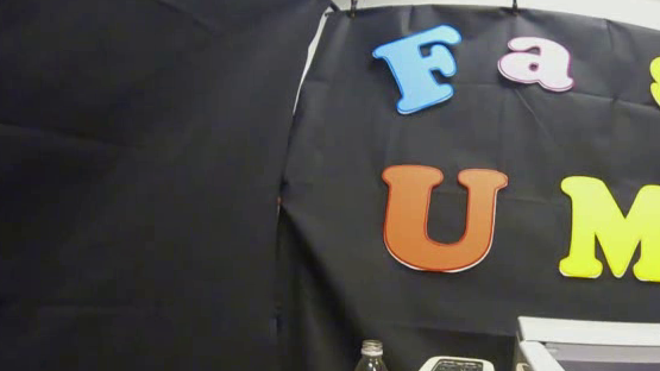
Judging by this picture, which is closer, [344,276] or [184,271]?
[184,271]

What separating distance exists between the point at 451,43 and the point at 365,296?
83.8 cm

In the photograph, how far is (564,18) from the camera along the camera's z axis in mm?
932

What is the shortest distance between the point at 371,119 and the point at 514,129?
37.4cm

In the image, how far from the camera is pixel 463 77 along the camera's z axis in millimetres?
973

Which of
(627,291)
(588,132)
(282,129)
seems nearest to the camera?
(627,291)

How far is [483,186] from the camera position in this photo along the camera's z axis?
86.3 centimetres

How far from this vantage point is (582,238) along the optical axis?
2.403 ft

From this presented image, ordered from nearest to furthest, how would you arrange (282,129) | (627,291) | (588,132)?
1. (627,291)
2. (588,132)
3. (282,129)

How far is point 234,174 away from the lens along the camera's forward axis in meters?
0.915

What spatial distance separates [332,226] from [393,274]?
20.7 cm

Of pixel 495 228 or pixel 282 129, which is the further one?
pixel 282 129

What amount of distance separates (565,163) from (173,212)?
92.0 cm

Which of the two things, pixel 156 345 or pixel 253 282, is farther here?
pixel 253 282

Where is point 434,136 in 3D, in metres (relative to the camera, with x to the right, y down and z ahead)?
(0.258, -0.149, 0.947)

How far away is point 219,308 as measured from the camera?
82.1 centimetres

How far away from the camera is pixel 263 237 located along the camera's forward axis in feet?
3.121

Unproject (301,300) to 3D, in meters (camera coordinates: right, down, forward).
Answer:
(-0.083, 0.326, 0.941)

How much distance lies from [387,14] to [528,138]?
2.176 feet

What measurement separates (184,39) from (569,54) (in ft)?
3.322

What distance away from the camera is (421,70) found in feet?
3.345

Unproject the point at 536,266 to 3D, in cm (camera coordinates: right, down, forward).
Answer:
(46.9, 20.0, 75.2)

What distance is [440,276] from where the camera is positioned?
2.719ft
